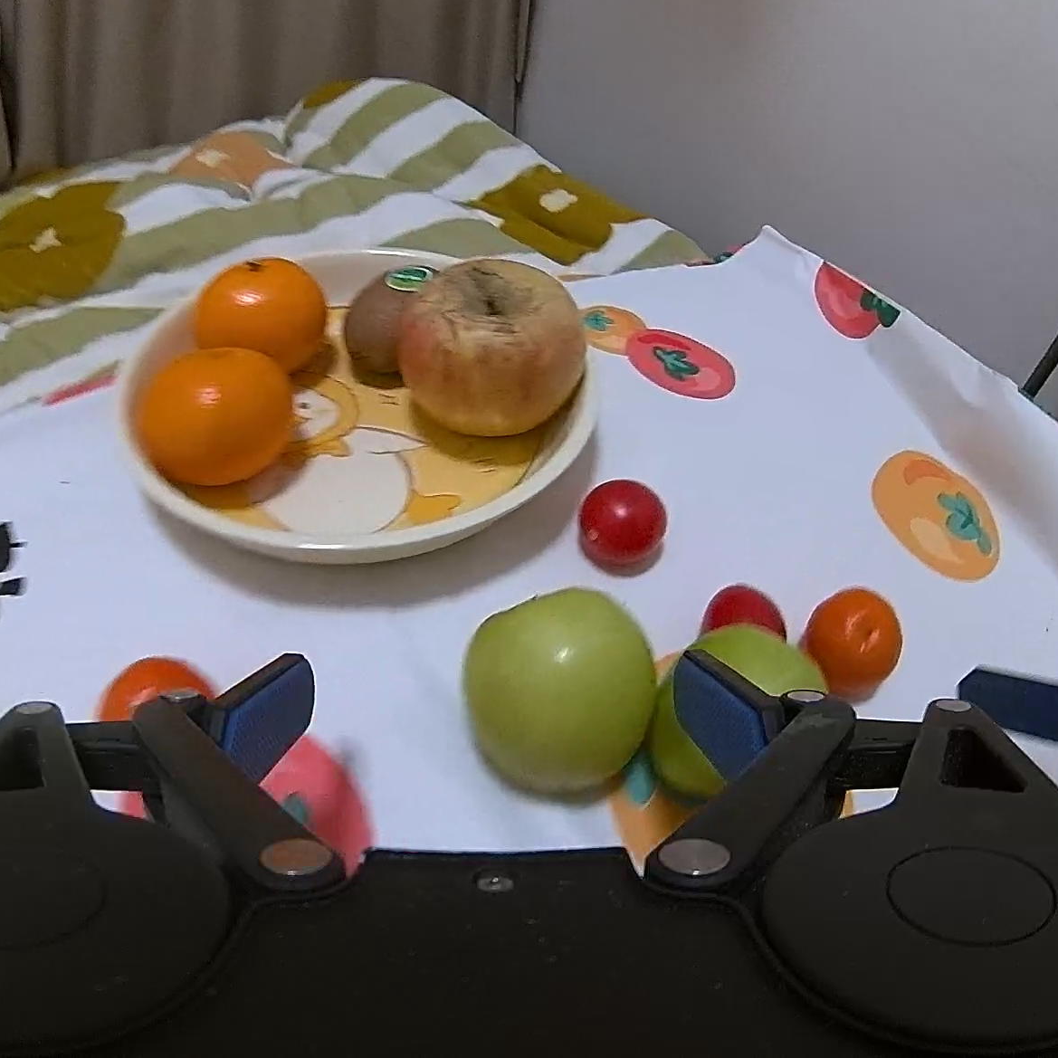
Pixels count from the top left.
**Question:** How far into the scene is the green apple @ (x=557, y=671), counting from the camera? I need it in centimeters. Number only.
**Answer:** 16.4

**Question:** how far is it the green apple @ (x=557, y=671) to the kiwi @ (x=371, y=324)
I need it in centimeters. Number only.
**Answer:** 17.9

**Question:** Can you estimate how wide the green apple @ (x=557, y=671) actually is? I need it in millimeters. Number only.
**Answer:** 49

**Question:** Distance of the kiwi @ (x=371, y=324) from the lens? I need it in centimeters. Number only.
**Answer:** 27.8

